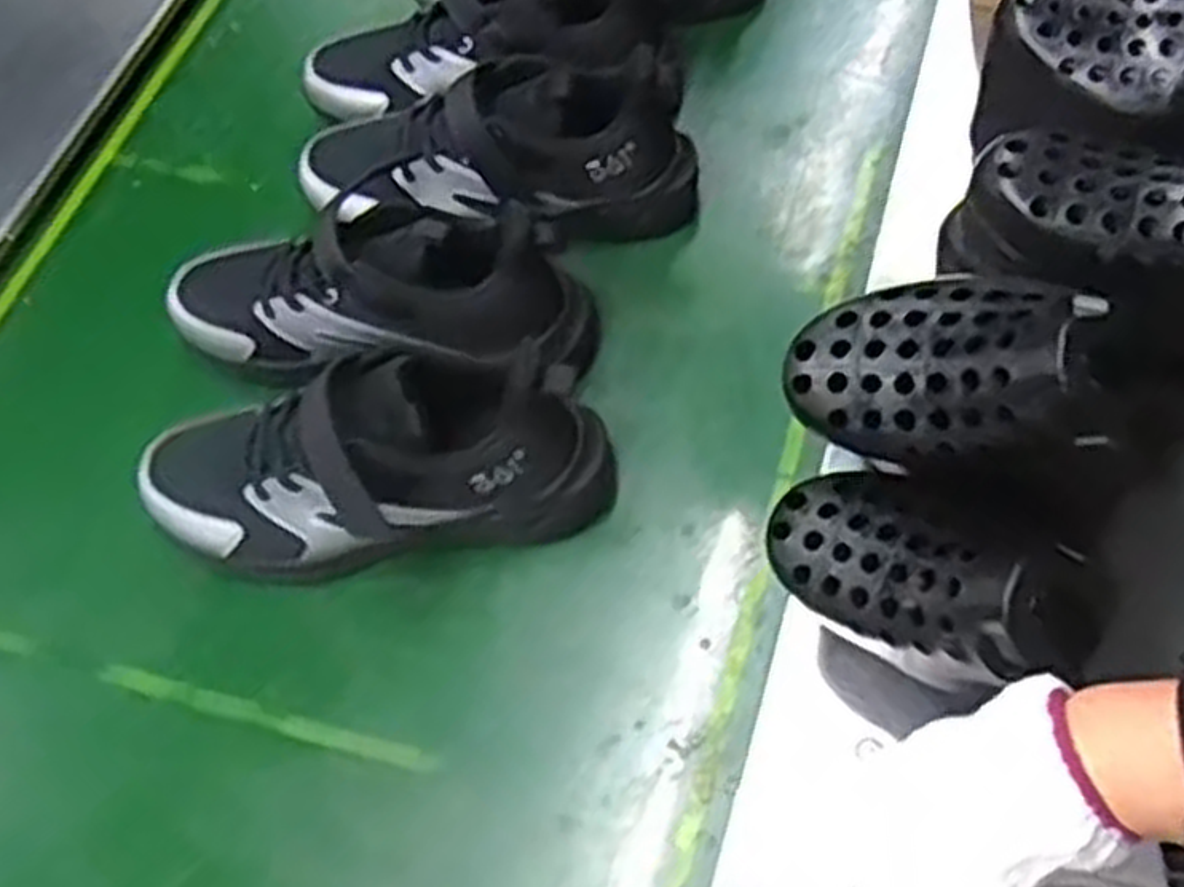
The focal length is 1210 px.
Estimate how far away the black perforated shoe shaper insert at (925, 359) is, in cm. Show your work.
Edge pixels: (781, 376), (1111, 314)
True size across the view ≈ 13.8 cm
Size in the image = √((1111 - 781)² + (376 - 314)²) = 336 px
Depth = focal length · true size / size in the image = 1210 · 13.8 / 336 = 49.7 cm
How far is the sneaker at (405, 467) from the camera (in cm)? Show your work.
Edge pixels: (140, 500), (605, 424)
True size across the view ≈ 25.3 cm
Size in the image = √((605 - 140)² + (500 - 424)²) = 471 px
Depth = focal length · true size / size in the image = 1210 · 25.3 / 471 = 65.0 cm
